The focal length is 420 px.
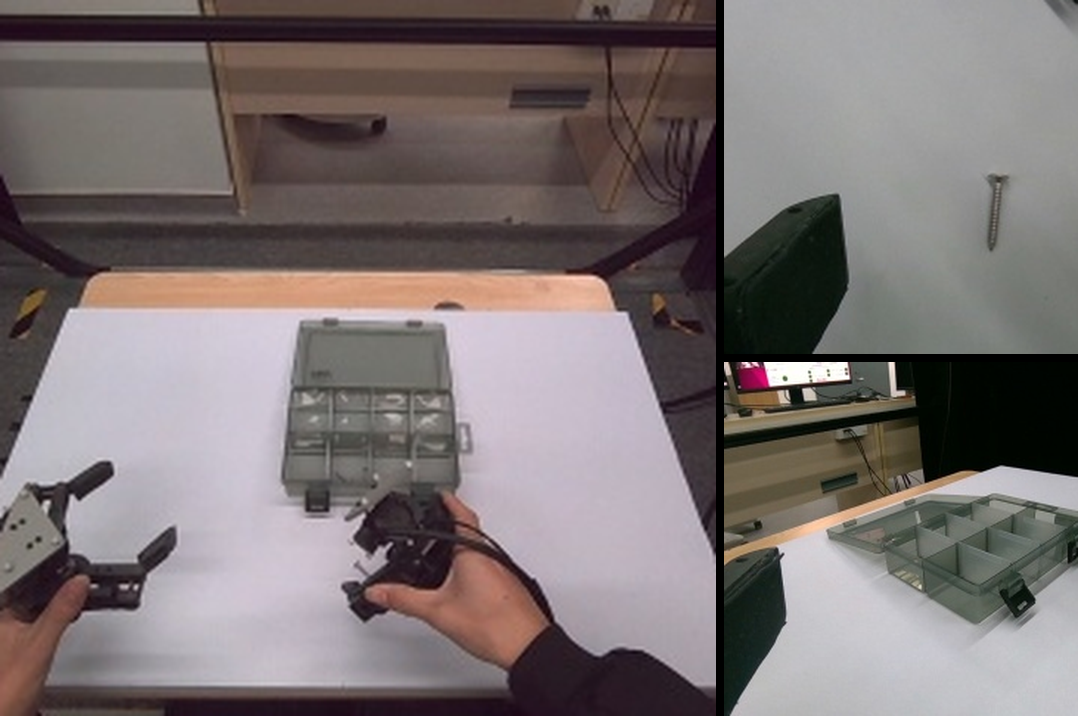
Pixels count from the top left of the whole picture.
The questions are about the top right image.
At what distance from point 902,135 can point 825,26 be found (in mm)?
50

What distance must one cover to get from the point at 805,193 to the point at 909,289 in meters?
0.047

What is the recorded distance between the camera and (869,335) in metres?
0.136

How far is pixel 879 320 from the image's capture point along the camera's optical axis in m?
0.136

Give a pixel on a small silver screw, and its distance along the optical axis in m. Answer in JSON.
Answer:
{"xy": [994, 210], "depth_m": 0.134}

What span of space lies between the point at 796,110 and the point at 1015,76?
7.7 cm

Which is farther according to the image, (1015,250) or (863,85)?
(863,85)

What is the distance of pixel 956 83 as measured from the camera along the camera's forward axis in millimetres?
145

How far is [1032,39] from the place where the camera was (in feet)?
0.469

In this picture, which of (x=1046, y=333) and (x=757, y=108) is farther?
(x=757, y=108)

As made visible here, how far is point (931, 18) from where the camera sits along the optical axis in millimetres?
152

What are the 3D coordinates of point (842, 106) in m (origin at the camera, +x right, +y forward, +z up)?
(-0.019, 0.152, 0.024)

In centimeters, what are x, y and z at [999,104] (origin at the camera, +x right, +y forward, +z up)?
(3.4, 14.1, 2.5)

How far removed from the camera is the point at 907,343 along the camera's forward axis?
133 mm

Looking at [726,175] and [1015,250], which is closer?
[1015,250]

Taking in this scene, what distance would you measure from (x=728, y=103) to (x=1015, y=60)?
101mm

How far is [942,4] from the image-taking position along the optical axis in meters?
0.152

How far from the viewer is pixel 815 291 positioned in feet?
0.275
